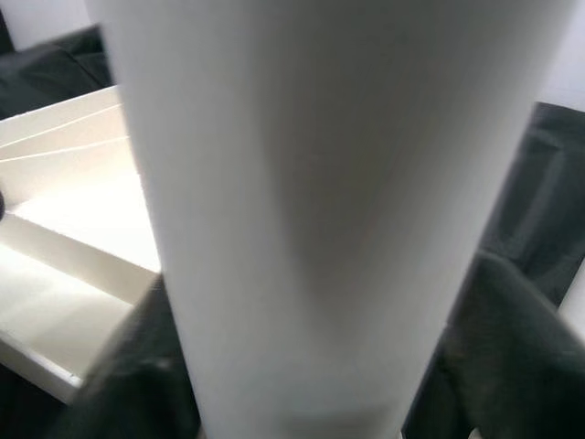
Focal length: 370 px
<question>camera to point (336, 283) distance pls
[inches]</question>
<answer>2.0</answer>
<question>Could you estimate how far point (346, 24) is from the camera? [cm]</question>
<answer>3.7</answer>
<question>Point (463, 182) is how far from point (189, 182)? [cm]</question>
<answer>3.5</answer>
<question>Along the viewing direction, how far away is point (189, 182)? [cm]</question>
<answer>5.0</answer>
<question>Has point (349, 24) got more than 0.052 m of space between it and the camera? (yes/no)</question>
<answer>no</answer>
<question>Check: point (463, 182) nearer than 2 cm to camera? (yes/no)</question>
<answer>no</answer>
